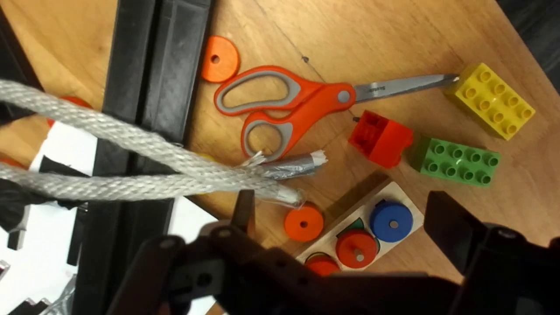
### Let's figure out how wide the green block at (459, 161) is. In millimetres, please. Just the number.
31

### I'd like the distance from the camera to the wooden holder. In millimetres, please. Just the number.
284

